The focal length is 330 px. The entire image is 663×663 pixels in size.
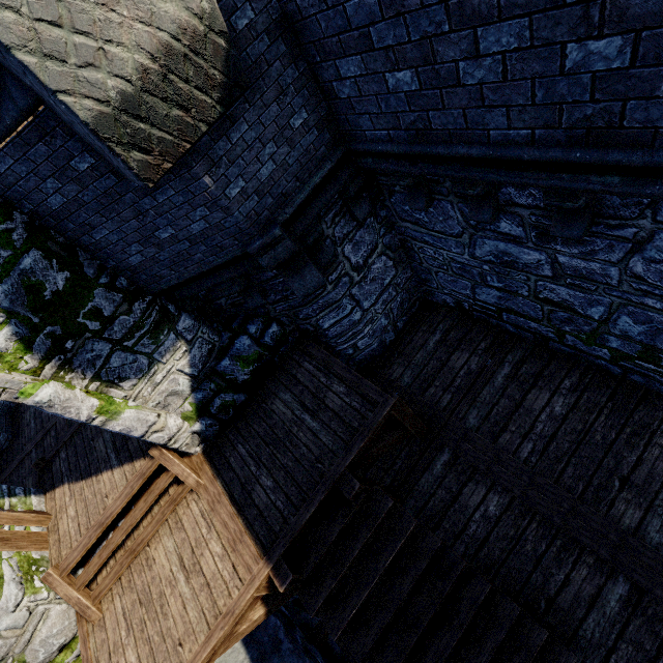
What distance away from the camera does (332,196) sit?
4555mm

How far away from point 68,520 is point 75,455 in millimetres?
1409

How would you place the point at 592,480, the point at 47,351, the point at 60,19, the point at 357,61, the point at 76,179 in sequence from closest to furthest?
1. the point at 60,19
2. the point at 357,61
3. the point at 76,179
4. the point at 47,351
5. the point at 592,480

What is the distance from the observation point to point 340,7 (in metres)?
2.81

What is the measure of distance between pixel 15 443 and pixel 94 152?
10.8 m

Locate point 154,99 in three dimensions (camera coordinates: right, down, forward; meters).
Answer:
(-1.35, -1.78, 2.54)

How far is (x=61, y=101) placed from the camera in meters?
2.19

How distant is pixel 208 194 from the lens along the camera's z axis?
353cm

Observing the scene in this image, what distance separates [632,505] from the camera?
181 inches

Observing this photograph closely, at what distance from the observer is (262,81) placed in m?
3.38

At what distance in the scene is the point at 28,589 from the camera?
518cm

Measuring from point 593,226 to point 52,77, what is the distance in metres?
4.79

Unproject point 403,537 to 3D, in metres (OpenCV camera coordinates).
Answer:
(0.96, 2.76, 4.44)

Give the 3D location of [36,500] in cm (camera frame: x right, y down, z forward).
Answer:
(-585, 336, 658)

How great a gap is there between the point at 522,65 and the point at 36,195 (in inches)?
182

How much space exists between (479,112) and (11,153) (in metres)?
4.30

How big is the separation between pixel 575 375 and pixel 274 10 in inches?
260

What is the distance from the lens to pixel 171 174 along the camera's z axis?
132 inches

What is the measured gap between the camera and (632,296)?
3928 millimetres

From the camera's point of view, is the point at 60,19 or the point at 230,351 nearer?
the point at 60,19

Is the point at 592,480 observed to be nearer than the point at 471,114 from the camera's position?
No

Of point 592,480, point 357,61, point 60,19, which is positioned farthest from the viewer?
point 592,480

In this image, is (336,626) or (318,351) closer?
(336,626)
